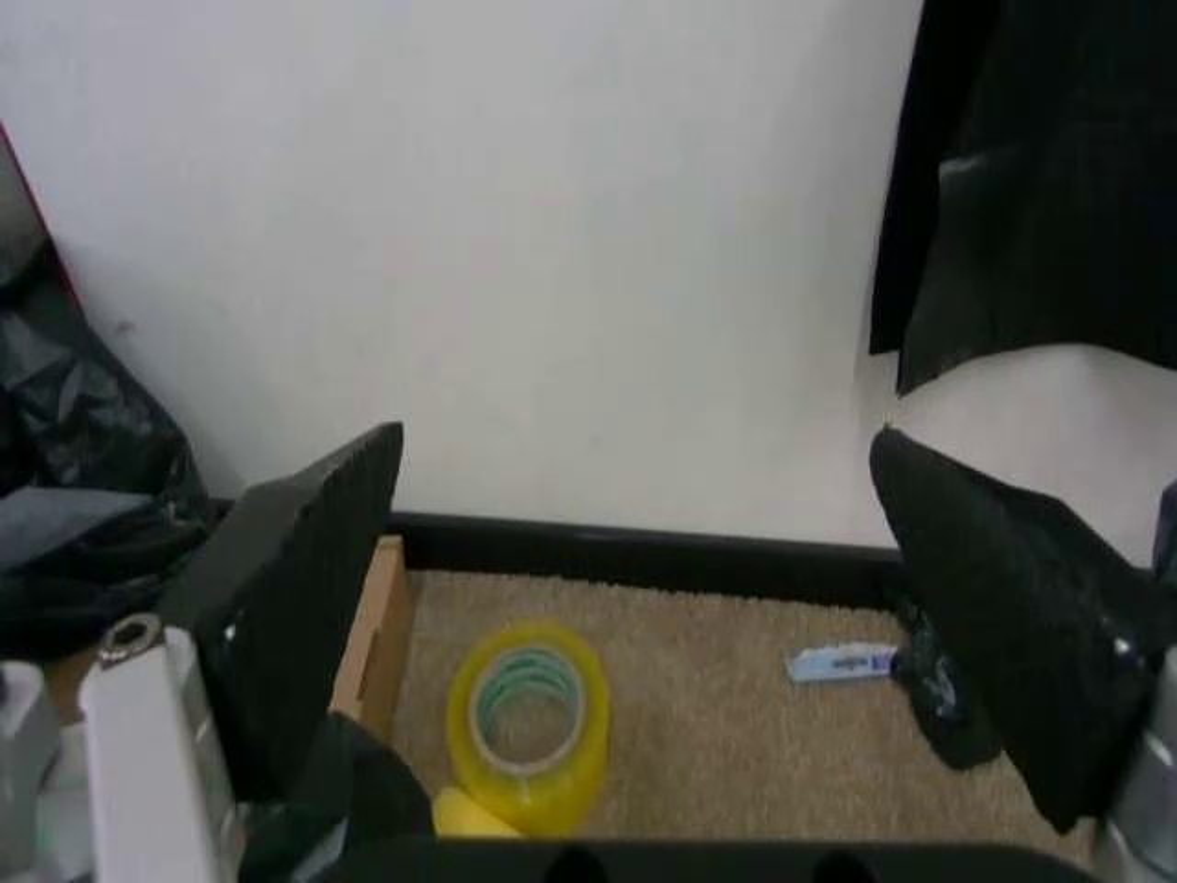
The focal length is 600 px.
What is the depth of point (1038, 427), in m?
0.455
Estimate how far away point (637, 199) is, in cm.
40.8
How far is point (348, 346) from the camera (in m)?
0.488
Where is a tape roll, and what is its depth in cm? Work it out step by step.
Position in the image: (545, 795)
Edge pixels: (448, 722), (608, 733)
Span in the image = √((608 - 448)² + (733 - 722)²) = 160 px
True span ≈ 12.2 cm
Depth = focal length × true span / span in the image = 600 × 12.2 / 160 = 45.8 cm
